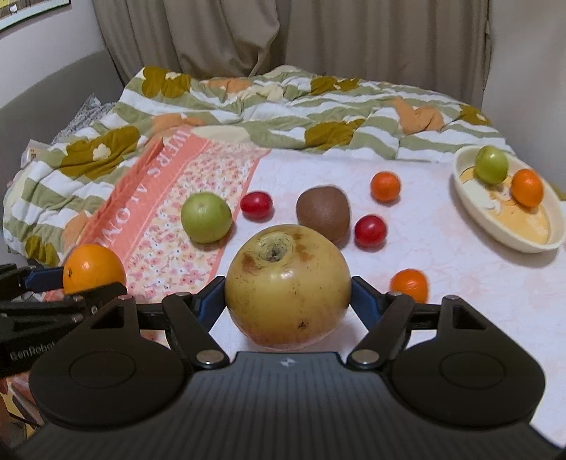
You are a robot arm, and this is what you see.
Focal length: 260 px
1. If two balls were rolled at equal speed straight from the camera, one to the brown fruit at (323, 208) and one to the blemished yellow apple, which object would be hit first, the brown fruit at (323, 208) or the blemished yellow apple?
The blemished yellow apple
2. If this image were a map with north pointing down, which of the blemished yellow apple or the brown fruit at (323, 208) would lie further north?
The blemished yellow apple
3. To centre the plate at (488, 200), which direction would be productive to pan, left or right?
Right
